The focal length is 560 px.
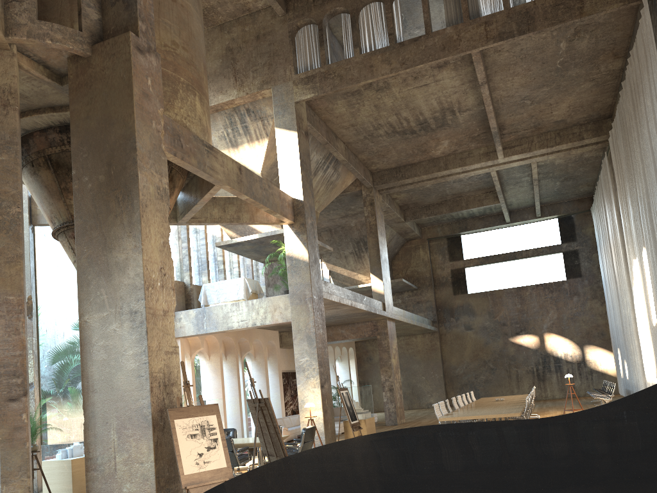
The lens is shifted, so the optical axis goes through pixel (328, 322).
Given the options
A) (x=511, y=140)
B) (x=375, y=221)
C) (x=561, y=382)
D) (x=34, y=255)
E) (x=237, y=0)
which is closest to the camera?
(x=34, y=255)

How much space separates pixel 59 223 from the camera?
10.1m

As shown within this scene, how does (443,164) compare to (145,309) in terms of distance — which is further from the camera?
(443,164)

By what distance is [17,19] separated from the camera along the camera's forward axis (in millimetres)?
7153

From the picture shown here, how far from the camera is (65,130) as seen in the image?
31.0ft

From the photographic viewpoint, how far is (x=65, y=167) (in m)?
9.65

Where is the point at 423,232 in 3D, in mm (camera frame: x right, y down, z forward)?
(4968, -4761, 29602)

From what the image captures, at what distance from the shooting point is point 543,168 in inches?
880

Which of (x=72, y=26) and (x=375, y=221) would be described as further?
(x=375, y=221)

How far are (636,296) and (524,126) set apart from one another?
21.1 ft

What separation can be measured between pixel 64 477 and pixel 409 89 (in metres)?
12.5

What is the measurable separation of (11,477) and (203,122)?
7057mm

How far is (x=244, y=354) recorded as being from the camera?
19.3 m

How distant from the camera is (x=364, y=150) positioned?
62.3ft

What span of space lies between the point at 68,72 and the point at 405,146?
42.8ft

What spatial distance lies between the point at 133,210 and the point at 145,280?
36.1 inches

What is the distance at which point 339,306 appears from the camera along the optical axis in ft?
53.2

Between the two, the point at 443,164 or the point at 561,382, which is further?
the point at 561,382

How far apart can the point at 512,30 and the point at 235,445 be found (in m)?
10.6

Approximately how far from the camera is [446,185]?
2333 centimetres

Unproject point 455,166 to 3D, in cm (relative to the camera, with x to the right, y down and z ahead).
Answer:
(449, -553, 1999)

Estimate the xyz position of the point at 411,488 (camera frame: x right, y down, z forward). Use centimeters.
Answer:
(14, 27, 92)

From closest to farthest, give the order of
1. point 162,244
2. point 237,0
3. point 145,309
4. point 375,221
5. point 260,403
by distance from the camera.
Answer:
1. point 145,309
2. point 162,244
3. point 260,403
4. point 237,0
5. point 375,221
